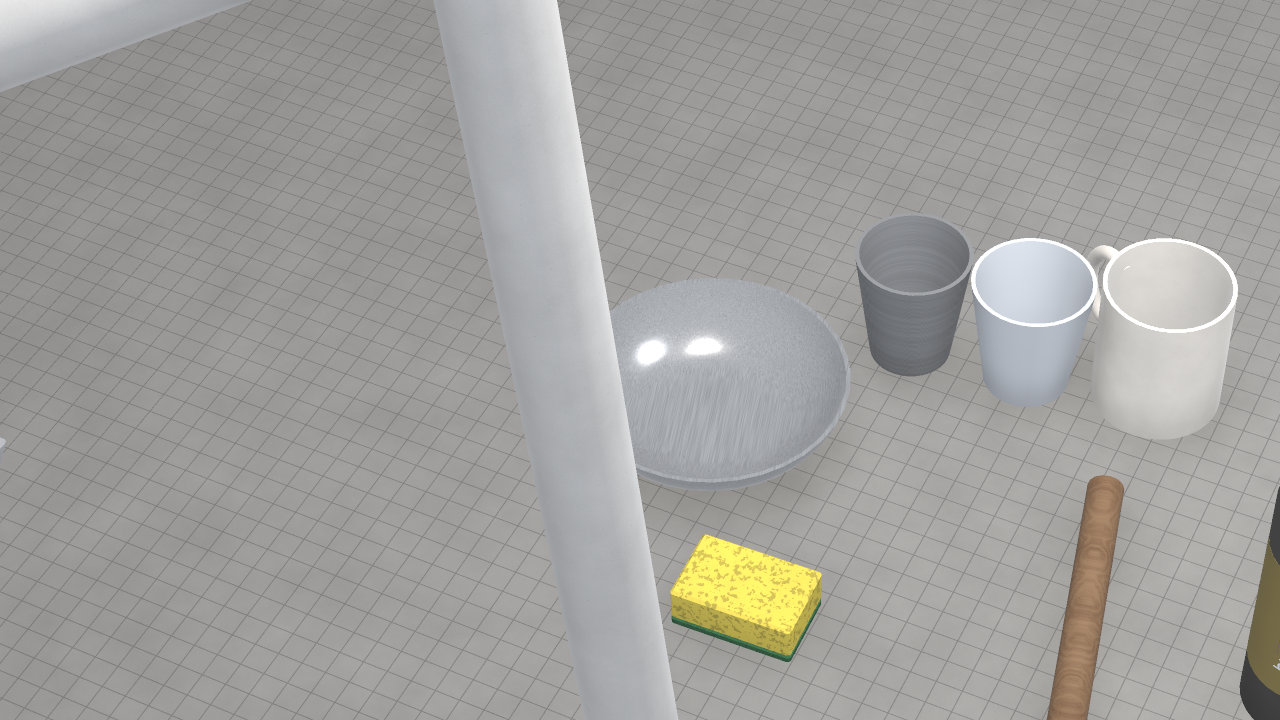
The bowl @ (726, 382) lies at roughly 1.98 m from the camera.
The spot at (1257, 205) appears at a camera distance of 2.08 m.
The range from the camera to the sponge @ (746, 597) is 1.80 m.
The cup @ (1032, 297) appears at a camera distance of 1.96 m.
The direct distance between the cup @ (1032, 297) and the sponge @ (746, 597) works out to 0.33 m.
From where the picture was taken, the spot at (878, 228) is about 1.95 m away.
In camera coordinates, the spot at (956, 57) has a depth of 2.21 m.
